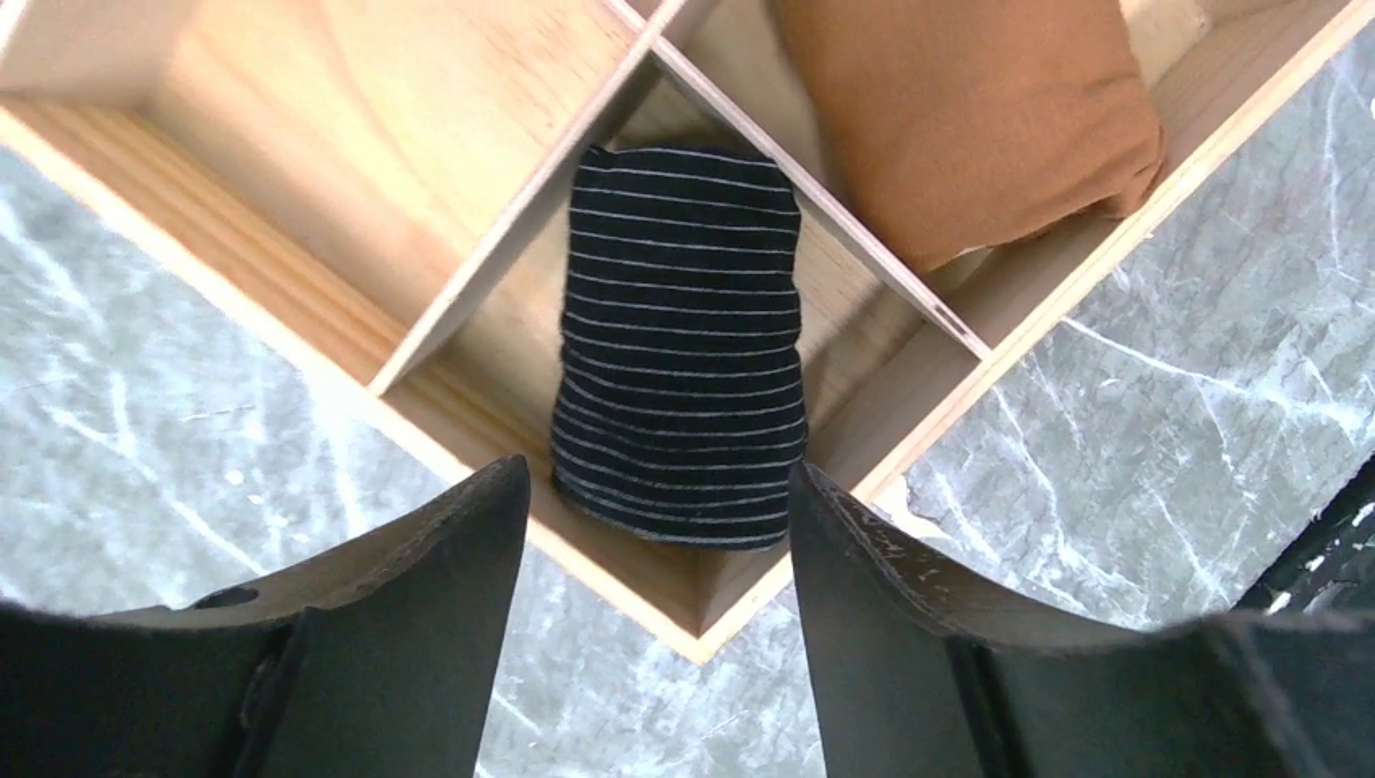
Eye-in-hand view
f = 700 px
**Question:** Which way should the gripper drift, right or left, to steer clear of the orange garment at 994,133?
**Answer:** Left

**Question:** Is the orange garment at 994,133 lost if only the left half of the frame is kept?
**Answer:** Yes

